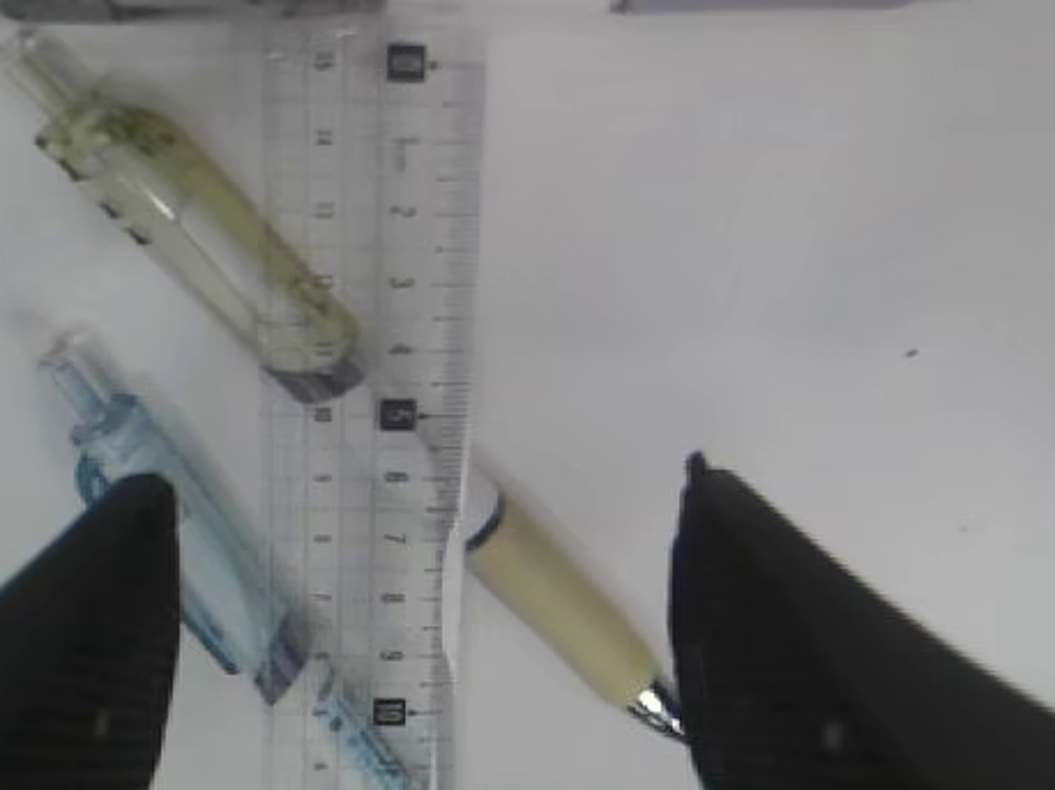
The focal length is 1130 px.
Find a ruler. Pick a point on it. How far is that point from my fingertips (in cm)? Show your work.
Where the fingertips would meet: at (427, 553), depth ~ 12.0 cm
Ruler: at (372, 102), depth ~ 15.5 cm
Forward = object depth - fingertip depth = 15.5 - 12.0 = 3.5 cm
Right of the fingertips ~ -0.7 cm
Down from the fingertips ~ -5.3 cm
Straight-line distance = sqrt(forward**2 + right**2 + down**2) = sqrt(3.5**2 + (-0.7)**2 + (-5.3)**2) = 6.4 cm
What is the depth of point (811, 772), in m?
0.09
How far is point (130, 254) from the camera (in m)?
0.16
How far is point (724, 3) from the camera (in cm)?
14.9
